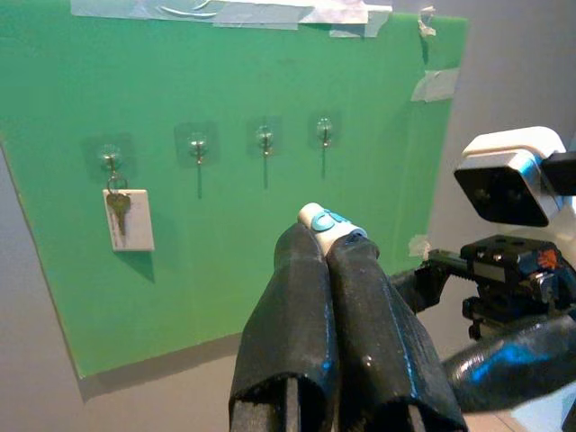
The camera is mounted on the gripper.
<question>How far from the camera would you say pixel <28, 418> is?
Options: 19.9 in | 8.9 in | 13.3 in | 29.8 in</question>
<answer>19.9 in</answer>
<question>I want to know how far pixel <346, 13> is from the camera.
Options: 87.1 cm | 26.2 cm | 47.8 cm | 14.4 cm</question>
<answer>47.8 cm</answer>
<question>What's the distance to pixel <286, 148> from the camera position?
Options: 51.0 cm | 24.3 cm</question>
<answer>51.0 cm</answer>
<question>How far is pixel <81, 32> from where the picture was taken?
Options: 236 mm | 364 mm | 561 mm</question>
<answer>364 mm</answer>
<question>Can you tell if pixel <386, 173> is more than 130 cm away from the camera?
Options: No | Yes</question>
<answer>No</answer>
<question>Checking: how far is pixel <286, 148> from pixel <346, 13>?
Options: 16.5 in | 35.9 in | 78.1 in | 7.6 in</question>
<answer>7.6 in</answer>
